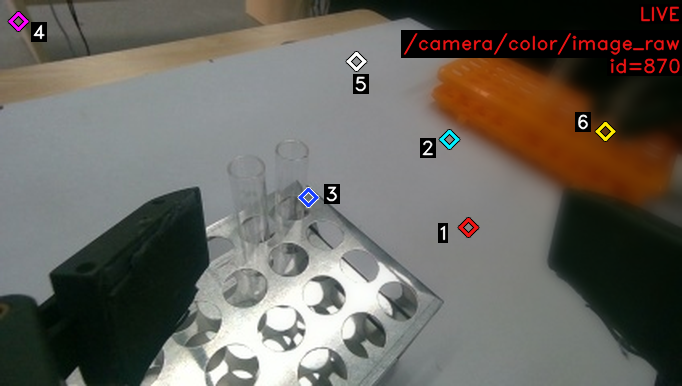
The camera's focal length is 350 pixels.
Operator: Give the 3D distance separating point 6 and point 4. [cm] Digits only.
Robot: 170.0
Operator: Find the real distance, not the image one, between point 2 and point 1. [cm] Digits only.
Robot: 12.6
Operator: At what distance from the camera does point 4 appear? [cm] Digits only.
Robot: 119.7
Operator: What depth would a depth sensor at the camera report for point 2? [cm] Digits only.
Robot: 38.5
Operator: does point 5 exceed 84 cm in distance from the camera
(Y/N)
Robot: N
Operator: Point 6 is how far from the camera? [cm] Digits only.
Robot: 35.2
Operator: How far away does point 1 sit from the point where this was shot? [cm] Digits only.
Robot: 29.6
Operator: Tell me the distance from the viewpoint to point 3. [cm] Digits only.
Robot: 19.2
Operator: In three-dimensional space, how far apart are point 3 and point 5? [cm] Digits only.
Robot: 34.2
